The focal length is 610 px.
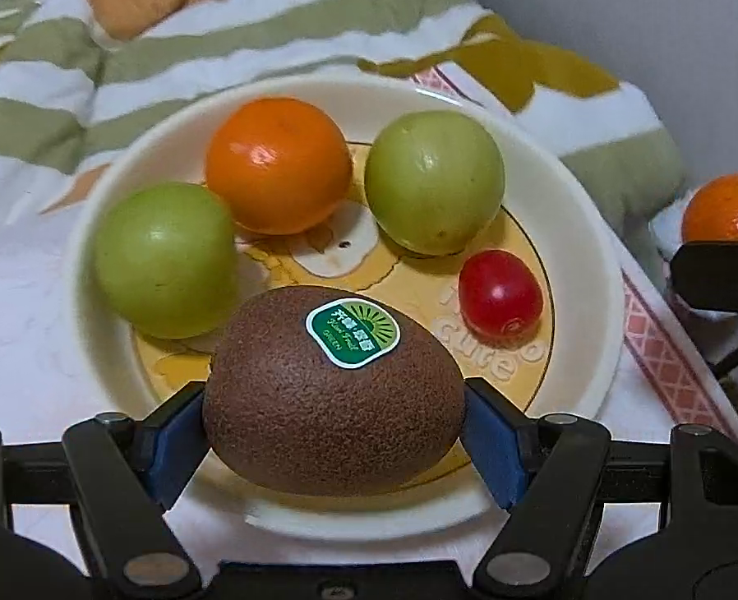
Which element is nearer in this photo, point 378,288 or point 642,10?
point 378,288

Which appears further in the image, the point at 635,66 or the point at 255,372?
the point at 635,66

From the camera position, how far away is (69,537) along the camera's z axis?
0.174 m

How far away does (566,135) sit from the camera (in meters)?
0.450

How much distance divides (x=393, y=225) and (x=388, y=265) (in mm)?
21

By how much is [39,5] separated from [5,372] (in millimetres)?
659

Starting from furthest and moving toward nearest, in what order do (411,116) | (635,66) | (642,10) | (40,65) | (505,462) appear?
(635,66) > (642,10) > (40,65) > (411,116) > (505,462)

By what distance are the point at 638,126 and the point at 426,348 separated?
0.419 meters

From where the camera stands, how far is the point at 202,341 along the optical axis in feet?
0.704

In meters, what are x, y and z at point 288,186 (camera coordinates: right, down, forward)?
(-0.030, -0.041, 0.221)

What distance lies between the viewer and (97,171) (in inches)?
19.96

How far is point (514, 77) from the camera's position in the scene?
46.8 centimetres

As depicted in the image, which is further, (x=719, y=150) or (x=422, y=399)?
(x=719, y=150)

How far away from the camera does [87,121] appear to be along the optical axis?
567 mm

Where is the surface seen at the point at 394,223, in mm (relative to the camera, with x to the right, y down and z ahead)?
(9, -28, 227)

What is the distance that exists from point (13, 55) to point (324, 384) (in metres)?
0.625

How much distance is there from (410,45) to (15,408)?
58.3 cm

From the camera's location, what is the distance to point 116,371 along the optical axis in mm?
188

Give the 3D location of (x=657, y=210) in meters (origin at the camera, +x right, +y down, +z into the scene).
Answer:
(0.249, -0.073, 0.486)

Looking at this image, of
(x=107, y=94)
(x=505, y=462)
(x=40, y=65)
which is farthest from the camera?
(x=107, y=94)

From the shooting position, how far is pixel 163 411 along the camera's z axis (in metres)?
0.121

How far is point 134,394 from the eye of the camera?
0.188 metres

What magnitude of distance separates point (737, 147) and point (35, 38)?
0.809m
